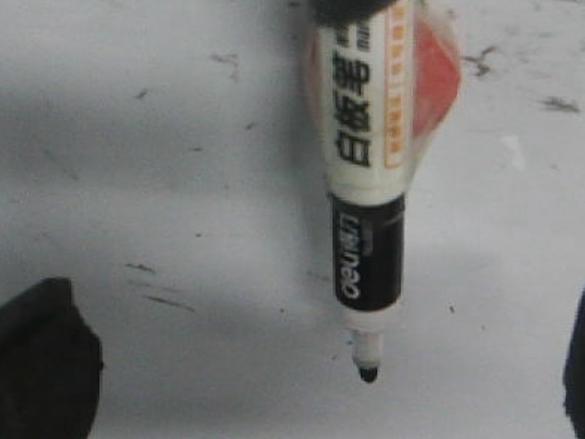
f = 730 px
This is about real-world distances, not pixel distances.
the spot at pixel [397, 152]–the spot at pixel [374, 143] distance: 0.006 m
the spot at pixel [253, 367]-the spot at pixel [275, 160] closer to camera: The spot at pixel [275, 160]
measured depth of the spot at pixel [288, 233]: 0.177 m
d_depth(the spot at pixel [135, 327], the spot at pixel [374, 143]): 0.087 m
